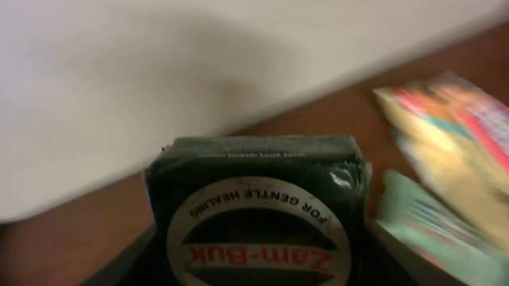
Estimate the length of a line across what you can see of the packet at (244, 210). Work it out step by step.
True span ≈ 5.8 cm
Endpoints: (153, 210), (363, 210)
Apparent span = 363 − 153 = 210 px
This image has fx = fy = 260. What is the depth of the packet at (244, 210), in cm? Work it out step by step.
Depth = focal length × true span ÷ apparent span = 260 × 5.8 ÷ 210 = 7.2 cm
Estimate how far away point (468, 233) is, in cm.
24.3
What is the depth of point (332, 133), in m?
0.331
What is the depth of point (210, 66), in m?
0.222
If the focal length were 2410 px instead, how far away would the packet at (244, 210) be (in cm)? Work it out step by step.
Depth = focal length × true span ÷ apparent span = 2410 × 5.8 ÷ 210 = 66.6 cm
